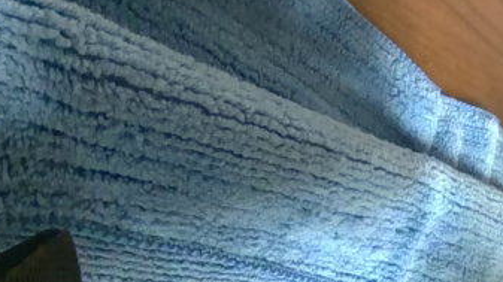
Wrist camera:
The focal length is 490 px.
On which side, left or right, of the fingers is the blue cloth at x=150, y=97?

left

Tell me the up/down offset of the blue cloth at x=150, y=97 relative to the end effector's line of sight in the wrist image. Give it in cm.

up by 2 cm

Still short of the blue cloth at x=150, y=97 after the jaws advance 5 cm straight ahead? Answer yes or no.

no

